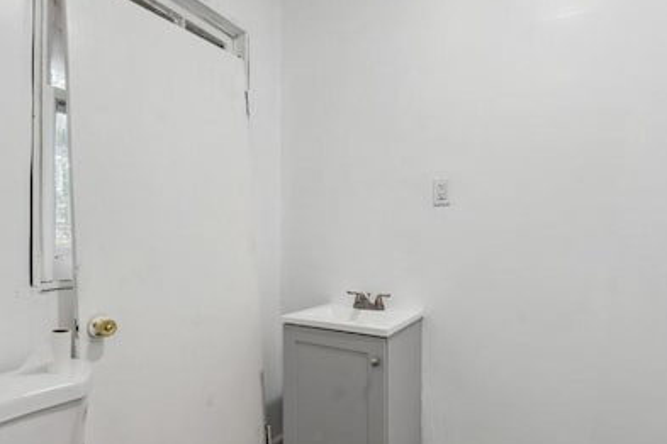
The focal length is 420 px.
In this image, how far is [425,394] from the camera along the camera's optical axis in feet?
5.76

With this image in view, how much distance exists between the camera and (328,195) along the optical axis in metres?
2.02

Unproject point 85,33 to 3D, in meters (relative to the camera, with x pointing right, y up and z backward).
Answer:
(-0.74, 0.56, -1.24)

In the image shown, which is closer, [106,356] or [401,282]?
[106,356]

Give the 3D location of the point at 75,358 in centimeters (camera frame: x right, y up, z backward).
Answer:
(-73, -39, -115)

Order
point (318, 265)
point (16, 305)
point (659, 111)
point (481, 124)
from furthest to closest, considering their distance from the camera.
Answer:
point (318, 265) → point (481, 124) → point (659, 111) → point (16, 305)

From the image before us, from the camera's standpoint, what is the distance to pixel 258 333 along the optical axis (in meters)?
1.82

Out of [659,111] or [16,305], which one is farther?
[659,111]

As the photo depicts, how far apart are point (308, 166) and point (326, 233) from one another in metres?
0.35

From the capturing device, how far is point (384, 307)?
1.80 m

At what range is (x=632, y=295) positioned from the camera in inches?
55.7

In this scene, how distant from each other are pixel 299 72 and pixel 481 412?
5.71 feet

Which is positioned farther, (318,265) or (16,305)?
(318,265)

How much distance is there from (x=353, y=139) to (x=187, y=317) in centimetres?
106

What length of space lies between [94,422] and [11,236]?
58 cm

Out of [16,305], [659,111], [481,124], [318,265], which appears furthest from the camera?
[318,265]

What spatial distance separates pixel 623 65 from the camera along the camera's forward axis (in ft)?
4.75

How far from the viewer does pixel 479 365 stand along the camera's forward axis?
1651mm

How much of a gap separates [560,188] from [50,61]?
1.72 m

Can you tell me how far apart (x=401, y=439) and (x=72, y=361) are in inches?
44.8

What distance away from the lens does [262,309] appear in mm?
2016

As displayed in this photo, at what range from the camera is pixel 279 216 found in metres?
2.17

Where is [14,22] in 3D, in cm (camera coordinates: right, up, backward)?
(-87, 54, -113)
